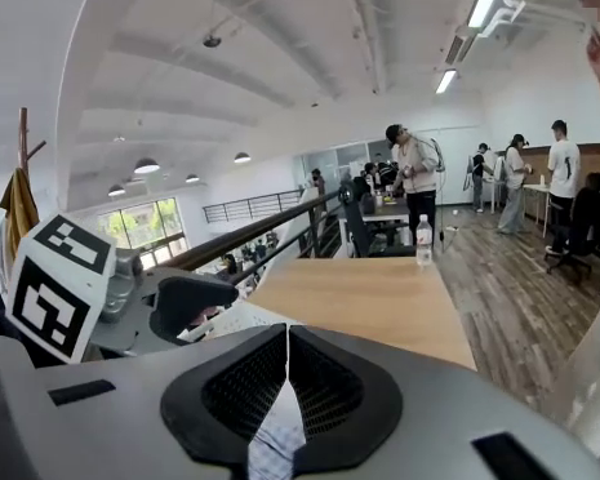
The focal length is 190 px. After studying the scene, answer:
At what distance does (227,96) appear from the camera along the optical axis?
3.873 metres

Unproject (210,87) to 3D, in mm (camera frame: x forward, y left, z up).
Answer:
(3287, 1922, 3363)

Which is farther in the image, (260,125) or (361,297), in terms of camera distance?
(260,125)

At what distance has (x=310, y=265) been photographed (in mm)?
1128

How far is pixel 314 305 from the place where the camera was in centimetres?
75.0

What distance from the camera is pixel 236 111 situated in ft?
16.027

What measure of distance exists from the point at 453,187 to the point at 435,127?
1.769 m

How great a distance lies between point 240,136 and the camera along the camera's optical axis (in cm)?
607.0

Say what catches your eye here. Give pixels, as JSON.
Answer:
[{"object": "checked cloth", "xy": [276, 450]}]

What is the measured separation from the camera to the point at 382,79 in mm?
3644

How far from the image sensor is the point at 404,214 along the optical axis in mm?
1916

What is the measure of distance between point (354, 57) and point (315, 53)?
2.876 ft

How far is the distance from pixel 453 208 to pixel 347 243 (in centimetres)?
432.4

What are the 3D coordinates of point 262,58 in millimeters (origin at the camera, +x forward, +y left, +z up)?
(2802, 667, 3471)

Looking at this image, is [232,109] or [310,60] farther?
[232,109]

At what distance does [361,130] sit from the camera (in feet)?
17.284

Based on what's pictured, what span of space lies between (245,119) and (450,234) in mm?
6340

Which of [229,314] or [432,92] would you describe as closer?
[229,314]
